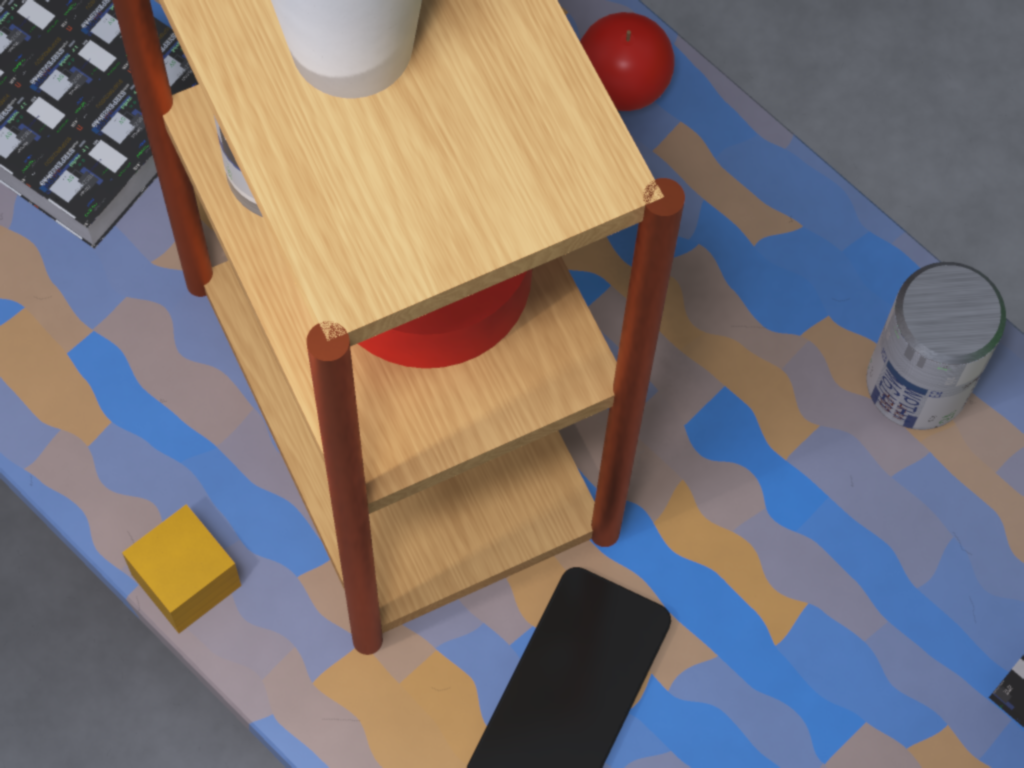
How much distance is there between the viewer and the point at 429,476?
1.317m

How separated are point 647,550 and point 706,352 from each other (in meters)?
0.138

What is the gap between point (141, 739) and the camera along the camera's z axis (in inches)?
96.20

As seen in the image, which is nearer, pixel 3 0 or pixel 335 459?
pixel 335 459

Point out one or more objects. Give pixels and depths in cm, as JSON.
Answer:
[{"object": "cube", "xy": [182, 568], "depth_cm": 151.2}]

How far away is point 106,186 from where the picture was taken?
1616 millimetres

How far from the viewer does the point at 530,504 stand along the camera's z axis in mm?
1563

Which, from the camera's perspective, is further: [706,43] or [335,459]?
[706,43]

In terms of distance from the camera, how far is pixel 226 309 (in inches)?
63.21

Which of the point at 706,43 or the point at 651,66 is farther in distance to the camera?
the point at 706,43

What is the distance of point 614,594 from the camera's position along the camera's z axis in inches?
61.13

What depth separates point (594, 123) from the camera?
1.126 meters

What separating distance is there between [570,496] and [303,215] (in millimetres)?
496

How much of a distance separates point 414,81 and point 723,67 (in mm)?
1617

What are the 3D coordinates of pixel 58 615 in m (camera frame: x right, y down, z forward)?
(-0.444, 0.227, 2.486)

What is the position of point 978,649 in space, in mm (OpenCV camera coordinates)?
(286, 163, 1553)

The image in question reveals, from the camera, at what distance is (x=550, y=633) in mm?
1543

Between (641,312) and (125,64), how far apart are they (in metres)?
0.561
